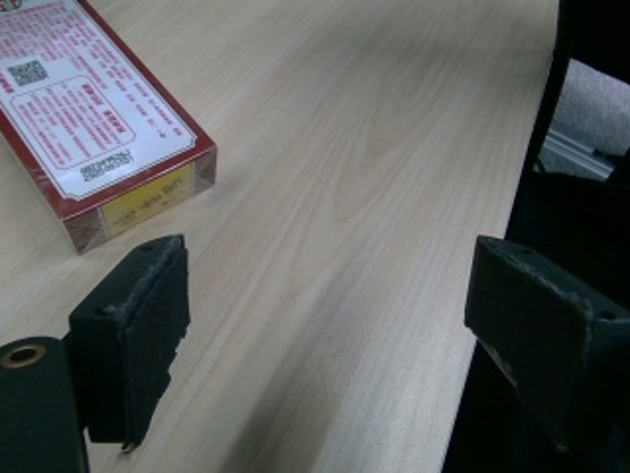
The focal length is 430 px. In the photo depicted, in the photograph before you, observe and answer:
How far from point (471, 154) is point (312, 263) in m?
0.11

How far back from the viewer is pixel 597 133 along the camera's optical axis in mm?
1366

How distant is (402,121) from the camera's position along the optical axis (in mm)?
222

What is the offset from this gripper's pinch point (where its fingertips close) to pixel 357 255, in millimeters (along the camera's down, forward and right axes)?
(0, 59, 14)

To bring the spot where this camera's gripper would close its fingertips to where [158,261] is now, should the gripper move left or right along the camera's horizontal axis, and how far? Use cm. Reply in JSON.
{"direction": "left", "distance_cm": 3.4}

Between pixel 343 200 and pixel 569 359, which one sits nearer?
pixel 569 359

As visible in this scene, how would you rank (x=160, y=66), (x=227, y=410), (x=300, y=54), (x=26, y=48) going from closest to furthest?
(x=227, y=410) < (x=26, y=48) < (x=160, y=66) < (x=300, y=54)

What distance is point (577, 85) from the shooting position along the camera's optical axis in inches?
58.15

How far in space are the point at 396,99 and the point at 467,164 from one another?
0.05 m

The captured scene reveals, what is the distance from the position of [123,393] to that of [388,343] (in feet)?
0.35

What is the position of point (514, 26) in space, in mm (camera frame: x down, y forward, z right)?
(-143, 298, 136)

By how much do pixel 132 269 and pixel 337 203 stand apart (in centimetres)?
11.6

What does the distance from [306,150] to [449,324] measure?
96 mm

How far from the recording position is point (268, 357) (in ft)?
0.47

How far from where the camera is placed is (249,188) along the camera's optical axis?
0.584 feet

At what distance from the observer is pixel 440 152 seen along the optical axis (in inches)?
8.50

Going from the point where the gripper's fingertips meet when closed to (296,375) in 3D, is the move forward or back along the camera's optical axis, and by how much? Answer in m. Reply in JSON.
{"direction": "forward", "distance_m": 0.030}

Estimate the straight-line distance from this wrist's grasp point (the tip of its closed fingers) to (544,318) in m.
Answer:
0.05

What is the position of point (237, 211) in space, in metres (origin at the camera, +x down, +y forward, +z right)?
(-0.010, 0.171, -0.031)

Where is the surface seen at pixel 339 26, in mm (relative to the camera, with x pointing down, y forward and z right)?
(-124, 253, 14)

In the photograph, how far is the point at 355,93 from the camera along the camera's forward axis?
224 mm

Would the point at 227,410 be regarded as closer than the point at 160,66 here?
Yes

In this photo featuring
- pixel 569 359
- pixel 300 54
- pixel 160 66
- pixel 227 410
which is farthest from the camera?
pixel 300 54

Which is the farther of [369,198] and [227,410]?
[369,198]

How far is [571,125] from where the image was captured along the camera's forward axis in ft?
4.47

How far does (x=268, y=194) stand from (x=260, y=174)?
0.035 ft

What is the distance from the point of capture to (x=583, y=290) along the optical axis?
75 mm
